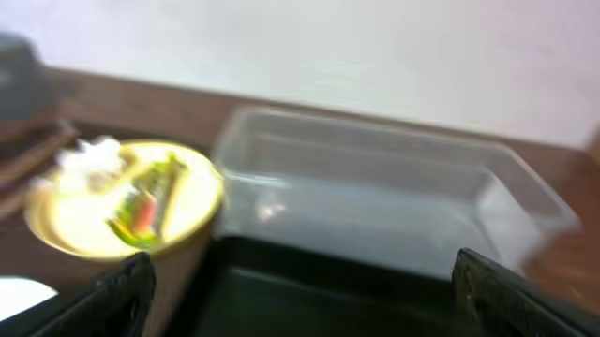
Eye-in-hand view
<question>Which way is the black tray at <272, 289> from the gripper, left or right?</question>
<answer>Easy: left.</answer>
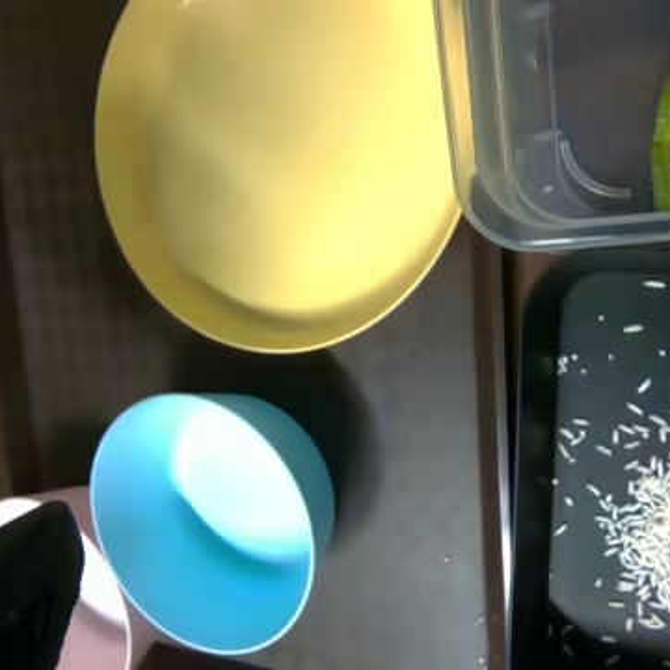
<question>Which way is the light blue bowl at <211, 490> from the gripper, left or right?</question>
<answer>Easy: left.</answer>
